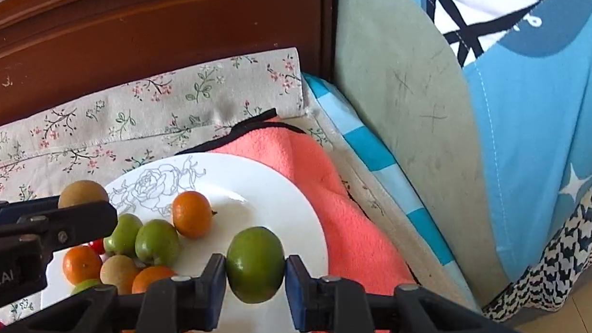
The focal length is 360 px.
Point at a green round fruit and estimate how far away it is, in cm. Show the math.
Location: (255, 264)
Edge pixels: (249, 228), (262, 302)
Size in the image = sqrt((262 - 249)^2 + (302 - 228)^2) = 75 px
Actual size ≈ 3.0 cm
Distance = focal length * actual size / size in the image = 360 * 3.0 / 75 = 14.4 cm
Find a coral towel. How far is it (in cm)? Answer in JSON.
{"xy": [334, 211], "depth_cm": 24.0}
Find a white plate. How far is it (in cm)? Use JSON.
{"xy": [259, 186], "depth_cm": 25.9}
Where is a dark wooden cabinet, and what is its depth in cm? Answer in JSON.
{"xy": [143, 14], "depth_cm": 32.1}
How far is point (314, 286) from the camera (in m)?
0.10
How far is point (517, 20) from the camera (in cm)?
13.4
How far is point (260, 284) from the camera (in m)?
0.13
